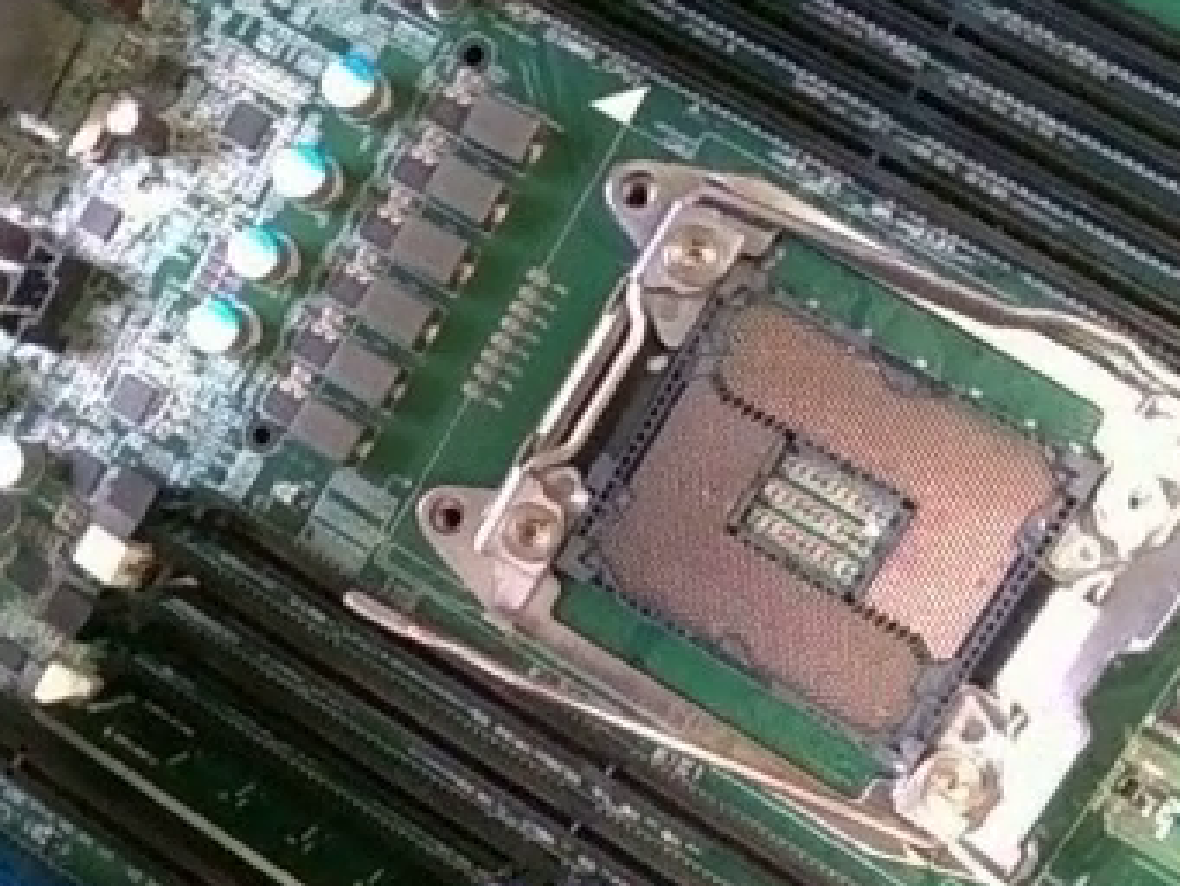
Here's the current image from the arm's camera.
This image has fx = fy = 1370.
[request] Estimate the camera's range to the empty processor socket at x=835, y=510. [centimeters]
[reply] 19.6 cm
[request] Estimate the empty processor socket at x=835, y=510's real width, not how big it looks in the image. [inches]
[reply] 2.4 in
